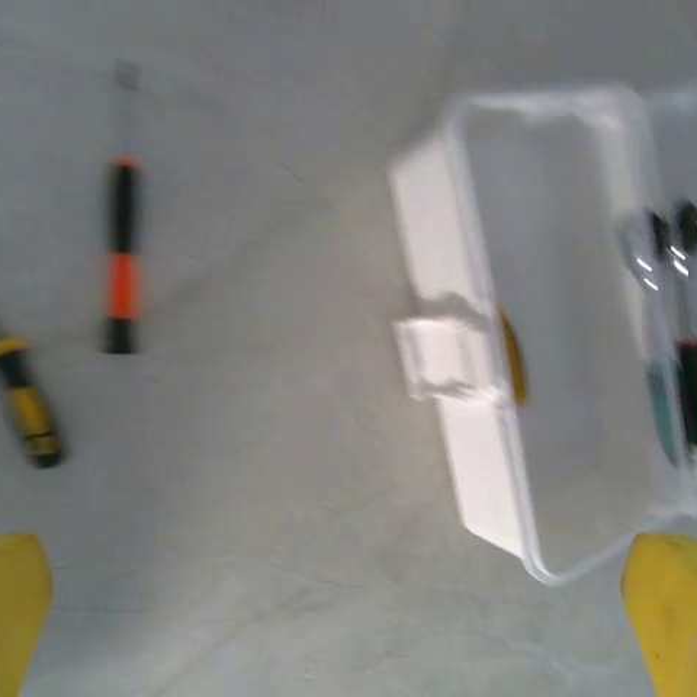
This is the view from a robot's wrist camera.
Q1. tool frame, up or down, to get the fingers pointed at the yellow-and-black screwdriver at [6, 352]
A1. The gripper should go down.

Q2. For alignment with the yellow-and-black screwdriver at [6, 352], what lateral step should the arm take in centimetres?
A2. Maybe 14.6 centimeters left.

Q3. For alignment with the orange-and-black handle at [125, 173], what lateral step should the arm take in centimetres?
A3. Maybe 10.1 centimeters left.

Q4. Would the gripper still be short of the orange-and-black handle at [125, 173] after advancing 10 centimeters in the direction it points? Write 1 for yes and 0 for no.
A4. 1

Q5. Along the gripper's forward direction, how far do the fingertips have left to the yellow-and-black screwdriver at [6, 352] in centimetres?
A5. Still 16.0 centimeters.

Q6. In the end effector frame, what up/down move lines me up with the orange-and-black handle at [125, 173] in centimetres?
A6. Target offset 2.8 centimeters up.

